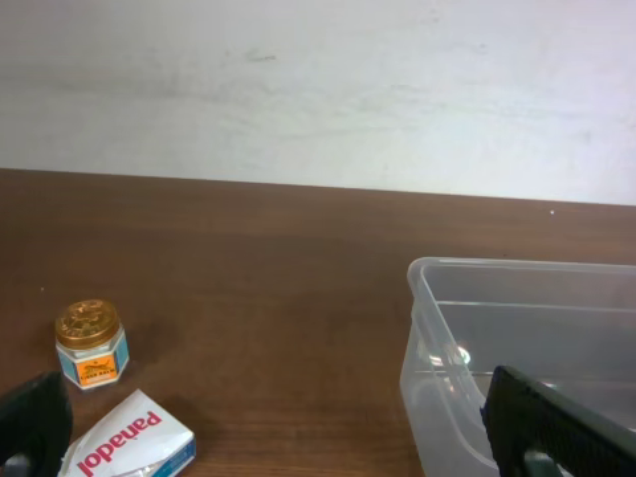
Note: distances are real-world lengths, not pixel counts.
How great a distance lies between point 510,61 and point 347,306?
0.40 metres

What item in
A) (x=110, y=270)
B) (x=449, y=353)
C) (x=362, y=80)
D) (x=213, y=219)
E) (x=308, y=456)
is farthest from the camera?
(x=362, y=80)

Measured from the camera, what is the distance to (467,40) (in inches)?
21.89

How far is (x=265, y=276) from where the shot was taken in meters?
0.42

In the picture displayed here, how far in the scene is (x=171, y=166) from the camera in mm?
607

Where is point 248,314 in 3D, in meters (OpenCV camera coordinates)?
(-0.061, 0.066, 0.370)

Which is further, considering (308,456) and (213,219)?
(213,219)

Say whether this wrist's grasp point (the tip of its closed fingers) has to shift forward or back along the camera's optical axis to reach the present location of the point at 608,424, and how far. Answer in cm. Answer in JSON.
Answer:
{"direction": "back", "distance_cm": 2.3}

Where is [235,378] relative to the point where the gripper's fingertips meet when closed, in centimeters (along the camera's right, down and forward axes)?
(-5.1, 6.7, 21.2)

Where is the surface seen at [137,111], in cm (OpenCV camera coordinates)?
(-24.6, -17.2, 56.6)

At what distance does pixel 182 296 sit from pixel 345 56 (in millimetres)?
369

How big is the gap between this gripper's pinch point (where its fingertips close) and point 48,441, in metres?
0.05

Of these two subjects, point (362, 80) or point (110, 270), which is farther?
point (362, 80)

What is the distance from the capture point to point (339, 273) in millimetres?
442

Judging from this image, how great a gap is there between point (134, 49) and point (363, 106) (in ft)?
1.01

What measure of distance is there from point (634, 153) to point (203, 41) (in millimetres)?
617

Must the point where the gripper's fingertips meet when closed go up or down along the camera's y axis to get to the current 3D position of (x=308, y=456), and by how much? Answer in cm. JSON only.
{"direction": "down", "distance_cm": 10.0}

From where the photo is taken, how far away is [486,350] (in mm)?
319

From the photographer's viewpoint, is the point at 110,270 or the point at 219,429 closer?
the point at 219,429

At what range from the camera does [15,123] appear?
55.9 centimetres

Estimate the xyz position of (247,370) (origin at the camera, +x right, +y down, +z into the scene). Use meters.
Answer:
(-0.053, 0.097, 0.315)

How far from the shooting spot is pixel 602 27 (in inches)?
22.07

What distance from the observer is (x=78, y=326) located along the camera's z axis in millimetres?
262

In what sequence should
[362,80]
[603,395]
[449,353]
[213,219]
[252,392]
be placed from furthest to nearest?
1. [362,80]
2. [213,219]
3. [603,395]
4. [252,392]
5. [449,353]

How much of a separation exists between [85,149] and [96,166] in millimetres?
28

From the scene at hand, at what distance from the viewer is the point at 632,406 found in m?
0.33

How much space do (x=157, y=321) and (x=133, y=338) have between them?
25 mm
